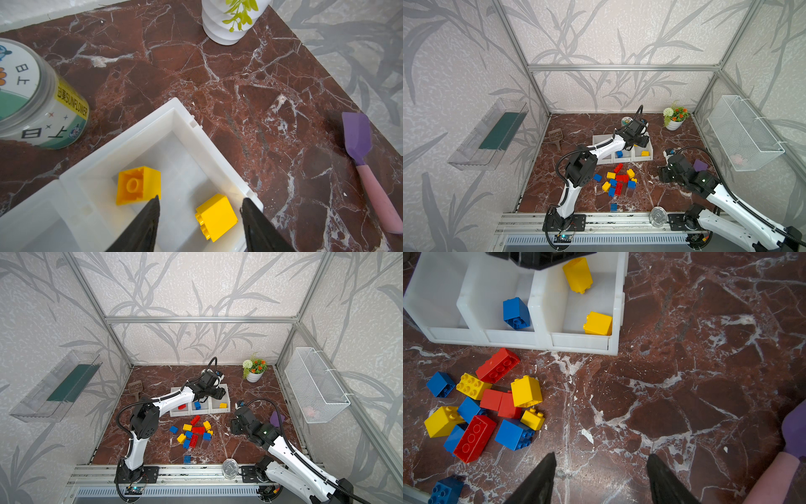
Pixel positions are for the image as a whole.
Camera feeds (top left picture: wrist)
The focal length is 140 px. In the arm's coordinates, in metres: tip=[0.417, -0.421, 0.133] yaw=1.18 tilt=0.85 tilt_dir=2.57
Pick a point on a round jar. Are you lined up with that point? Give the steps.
Round jar: pixel (33, 98)
Spot straight below the gripper: (182, 194)
Offset right in the image ≈ -0.139 m
Offset up in the image ≈ 0.078 m
Image right, in the arm's axes = (cos(yaw), sin(yaw)) = (cos(1.18), sin(1.18)) = (0.381, 0.925)
Image up, in the arm's axes = (-sin(yaw), cos(yaw)) = (-0.925, 0.381)
Move = offset right × image right + offset up × image up = -0.139 × (0.381, 0.925) + 0.078 × (-0.925, 0.381) = (-0.125, -0.099) m
Target = tip + move = (0.417, -0.421) + (-0.125, -0.099) = (0.292, -0.520) m
Length of the move = √((-0.125)² + (-0.099)²) = 0.159 m
Lined up (within 0.02 m)? 0.159 ≥ 0.02, so no
